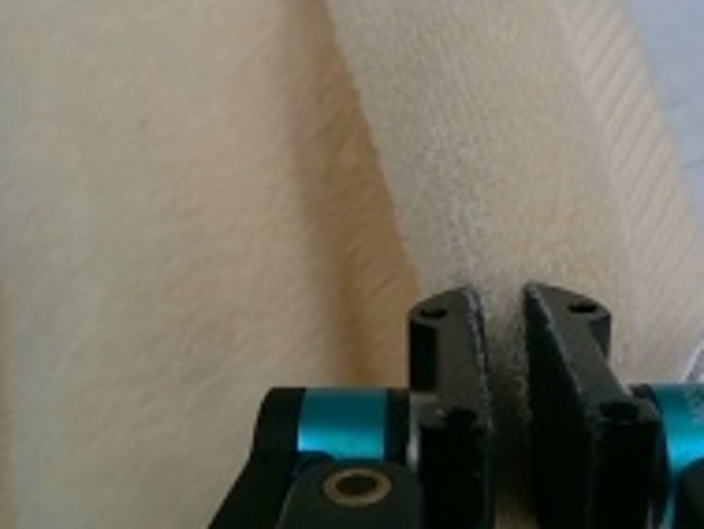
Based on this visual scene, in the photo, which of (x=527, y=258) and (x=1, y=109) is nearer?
(x=527, y=258)

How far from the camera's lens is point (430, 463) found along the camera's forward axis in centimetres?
7.7

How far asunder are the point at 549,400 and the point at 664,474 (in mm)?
18

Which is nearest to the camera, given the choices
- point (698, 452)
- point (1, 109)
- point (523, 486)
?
point (698, 452)

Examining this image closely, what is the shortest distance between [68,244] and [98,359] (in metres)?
0.028

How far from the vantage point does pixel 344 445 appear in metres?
0.081

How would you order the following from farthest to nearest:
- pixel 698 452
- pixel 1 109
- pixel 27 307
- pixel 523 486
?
pixel 1 109 > pixel 27 307 > pixel 523 486 > pixel 698 452

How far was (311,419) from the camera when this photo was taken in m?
0.083

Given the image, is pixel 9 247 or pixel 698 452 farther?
pixel 9 247

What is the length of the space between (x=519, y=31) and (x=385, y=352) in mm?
63

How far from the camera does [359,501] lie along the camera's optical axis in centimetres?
6.6

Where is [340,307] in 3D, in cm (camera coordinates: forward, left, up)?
(15.7, 0.2, -0.8)

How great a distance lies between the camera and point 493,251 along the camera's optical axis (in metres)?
0.122

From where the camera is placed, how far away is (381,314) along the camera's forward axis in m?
0.158

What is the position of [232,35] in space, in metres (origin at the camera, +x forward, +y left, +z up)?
(0.186, 0.026, 0.050)

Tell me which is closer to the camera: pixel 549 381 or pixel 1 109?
pixel 549 381

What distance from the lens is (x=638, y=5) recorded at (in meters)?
0.229

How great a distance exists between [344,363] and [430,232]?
1.38 inches

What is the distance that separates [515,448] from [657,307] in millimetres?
36

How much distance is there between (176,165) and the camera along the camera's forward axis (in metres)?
0.168

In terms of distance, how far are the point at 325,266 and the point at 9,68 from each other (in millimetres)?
82

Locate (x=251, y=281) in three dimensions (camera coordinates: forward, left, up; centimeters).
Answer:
(15.4, 1.8, -0.3)

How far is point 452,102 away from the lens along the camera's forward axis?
0.445 feet
